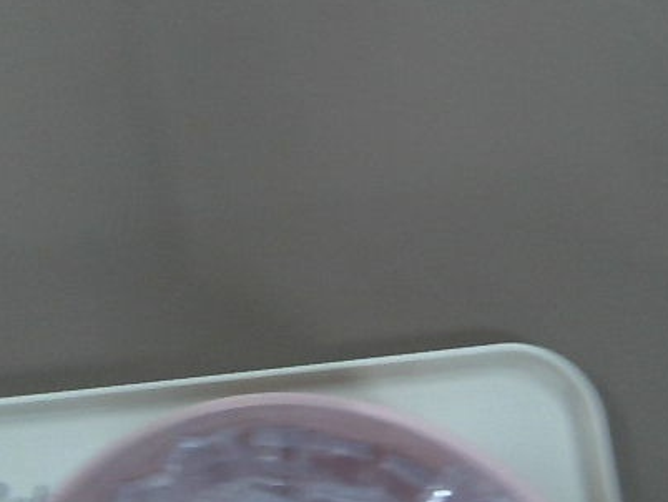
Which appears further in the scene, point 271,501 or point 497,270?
point 497,270

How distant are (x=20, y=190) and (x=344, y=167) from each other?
14.1 centimetres

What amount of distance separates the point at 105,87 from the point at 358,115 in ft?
0.36

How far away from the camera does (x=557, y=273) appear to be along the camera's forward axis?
1.058 ft

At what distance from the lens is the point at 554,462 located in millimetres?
315

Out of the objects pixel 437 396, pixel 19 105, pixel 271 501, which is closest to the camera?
pixel 271 501

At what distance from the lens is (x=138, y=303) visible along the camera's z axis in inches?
13.09

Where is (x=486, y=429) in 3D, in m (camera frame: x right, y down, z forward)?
(0.063, 0.074, 0.317)

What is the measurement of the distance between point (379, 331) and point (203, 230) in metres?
0.09

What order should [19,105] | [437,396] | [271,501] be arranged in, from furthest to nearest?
[19,105], [437,396], [271,501]

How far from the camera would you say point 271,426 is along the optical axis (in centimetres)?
27.8

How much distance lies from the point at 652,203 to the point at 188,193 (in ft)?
0.64

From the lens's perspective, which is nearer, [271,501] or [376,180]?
[271,501]

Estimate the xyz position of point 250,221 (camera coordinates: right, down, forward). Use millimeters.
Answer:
(-36, -12, 332)

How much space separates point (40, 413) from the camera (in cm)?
32.8

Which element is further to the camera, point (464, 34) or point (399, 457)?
point (464, 34)

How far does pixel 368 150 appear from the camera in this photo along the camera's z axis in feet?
1.09

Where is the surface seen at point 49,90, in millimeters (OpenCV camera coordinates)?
(-124, -70, 341)

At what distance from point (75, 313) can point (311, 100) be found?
0.14 metres

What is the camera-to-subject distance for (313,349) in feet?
1.07

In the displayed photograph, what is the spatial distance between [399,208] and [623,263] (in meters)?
0.10

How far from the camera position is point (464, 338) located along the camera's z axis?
12.70 inches

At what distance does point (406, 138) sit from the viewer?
0.33m
